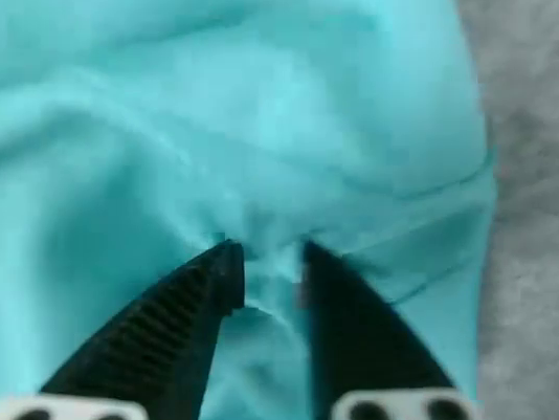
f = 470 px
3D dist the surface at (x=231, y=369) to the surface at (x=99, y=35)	10.3 centimeters
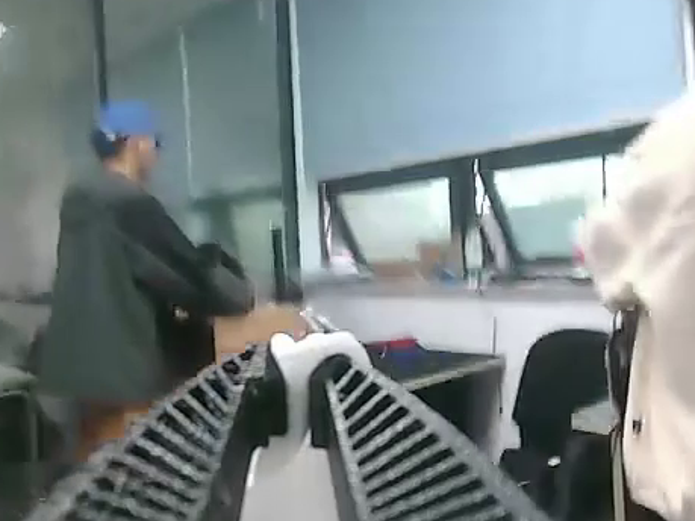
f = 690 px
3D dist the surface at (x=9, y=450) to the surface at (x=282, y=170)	155.0 centimeters
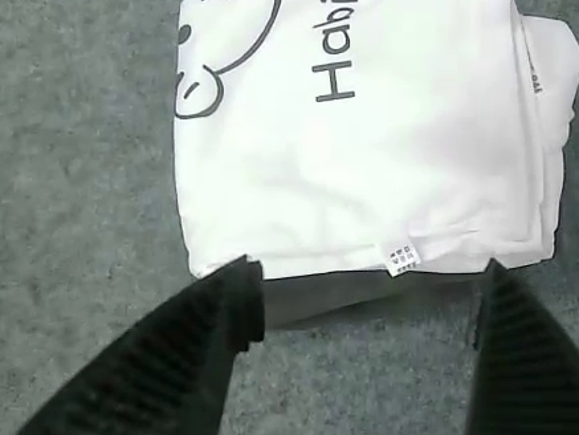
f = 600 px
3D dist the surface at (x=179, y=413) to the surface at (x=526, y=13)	31.0 centimeters
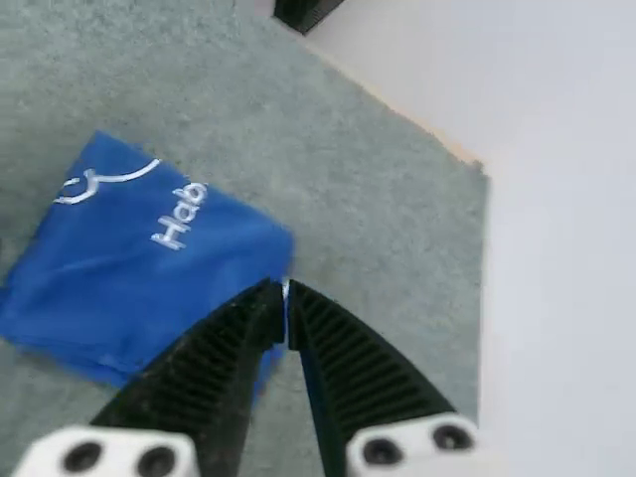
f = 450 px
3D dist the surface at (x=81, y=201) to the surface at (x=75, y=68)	9.7 centimeters
